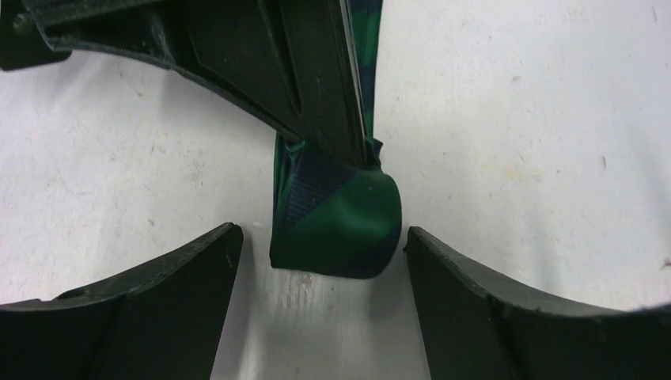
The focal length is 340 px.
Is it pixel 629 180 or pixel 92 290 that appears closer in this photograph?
pixel 92 290

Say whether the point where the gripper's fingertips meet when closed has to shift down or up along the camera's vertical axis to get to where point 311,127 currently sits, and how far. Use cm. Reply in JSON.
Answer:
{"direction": "up", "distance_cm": 4.1}

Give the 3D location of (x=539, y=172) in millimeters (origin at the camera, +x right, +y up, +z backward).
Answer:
(97, 10, -160)

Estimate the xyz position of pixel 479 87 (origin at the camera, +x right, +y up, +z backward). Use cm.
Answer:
(7.5, 5.5, -17.5)

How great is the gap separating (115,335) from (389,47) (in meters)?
0.174

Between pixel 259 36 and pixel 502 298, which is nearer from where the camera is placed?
pixel 502 298

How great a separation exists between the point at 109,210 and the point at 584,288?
0.216m

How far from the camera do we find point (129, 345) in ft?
0.233

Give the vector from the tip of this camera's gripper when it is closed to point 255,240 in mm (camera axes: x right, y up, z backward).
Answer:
(-30, -4, -5)

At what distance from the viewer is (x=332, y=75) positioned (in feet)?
0.378

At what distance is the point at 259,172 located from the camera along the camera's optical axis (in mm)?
164

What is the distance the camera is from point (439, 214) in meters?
0.156

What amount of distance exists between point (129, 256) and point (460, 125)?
16.8 centimetres

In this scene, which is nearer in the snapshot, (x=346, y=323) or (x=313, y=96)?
(x=313, y=96)

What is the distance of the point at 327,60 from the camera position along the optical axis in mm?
113

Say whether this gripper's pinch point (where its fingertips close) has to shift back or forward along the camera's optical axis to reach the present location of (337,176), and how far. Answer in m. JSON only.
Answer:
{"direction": "back", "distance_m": 0.025}

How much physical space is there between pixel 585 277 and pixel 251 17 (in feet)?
0.548

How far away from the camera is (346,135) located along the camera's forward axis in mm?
127

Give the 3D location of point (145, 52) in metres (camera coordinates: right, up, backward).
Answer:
(-0.062, 0.047, -0.113)

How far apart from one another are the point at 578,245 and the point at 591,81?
8.7 centimetres

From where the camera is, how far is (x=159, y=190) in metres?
0.163

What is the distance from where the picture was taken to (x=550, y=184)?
0.158m

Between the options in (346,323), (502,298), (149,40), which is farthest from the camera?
(346,323)

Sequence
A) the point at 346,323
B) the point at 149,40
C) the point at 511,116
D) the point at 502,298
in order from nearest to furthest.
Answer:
the point at 502,298 → the point at 149,40 → the point at 346,323 → the point at 511,116

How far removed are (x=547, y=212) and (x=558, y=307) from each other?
106mm

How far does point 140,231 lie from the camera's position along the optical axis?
15.7 centimetres

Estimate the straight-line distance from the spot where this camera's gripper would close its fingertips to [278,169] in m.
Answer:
0.038
